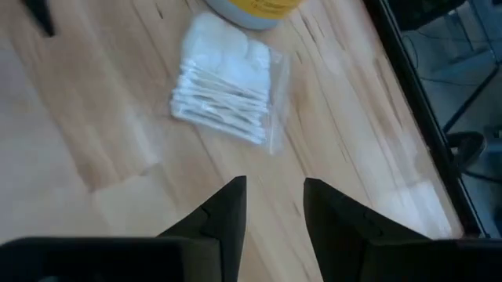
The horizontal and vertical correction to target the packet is 3 cm left and 3 cm up.
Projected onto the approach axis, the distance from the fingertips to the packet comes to 10 cm.
